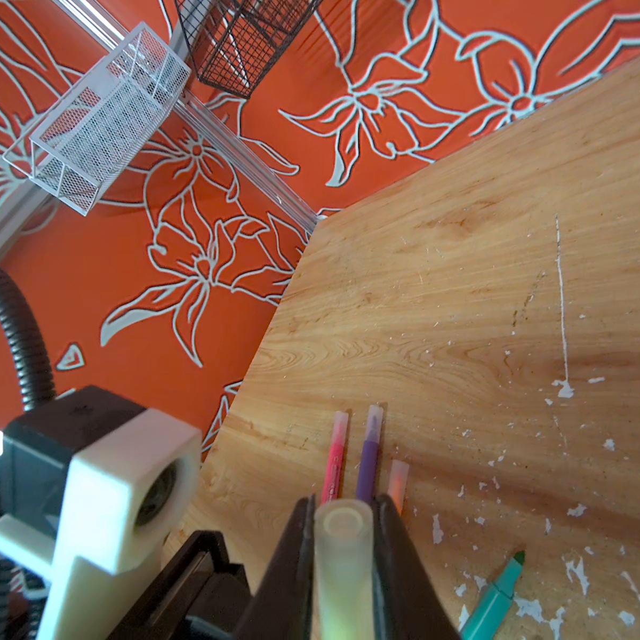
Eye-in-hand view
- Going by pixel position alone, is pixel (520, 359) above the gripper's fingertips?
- Yep.
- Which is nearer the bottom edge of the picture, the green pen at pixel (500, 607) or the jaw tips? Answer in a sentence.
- The green pen at pixel (500, 607) is closer to the bottom edge than the jaw tips.
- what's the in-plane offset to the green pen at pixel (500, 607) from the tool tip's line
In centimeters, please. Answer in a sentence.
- Move 9.6 cm to the right and 16.5 cm down.
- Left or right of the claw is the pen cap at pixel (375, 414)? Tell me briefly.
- Right, as far as I can tell.
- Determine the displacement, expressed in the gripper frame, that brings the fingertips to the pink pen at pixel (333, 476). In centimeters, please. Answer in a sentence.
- The fingertips will meet the pink pen at pixel (333, 476) after a gripper-frame move of 1.6 cm to the left, 22.6 cm down and 20.4 cm forward.
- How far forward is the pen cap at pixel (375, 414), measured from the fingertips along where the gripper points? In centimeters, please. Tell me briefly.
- Approx. 23.2 cm.
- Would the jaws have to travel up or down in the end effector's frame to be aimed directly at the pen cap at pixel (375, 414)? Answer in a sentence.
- In the gripper's own frame, pointing straight at the pen cap at pixel (375, 414) requires the gripper to move down.
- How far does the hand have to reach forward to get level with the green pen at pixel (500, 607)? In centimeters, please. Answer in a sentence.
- I'd say 6.1 cm.
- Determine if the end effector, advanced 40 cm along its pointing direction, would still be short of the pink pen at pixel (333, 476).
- nope
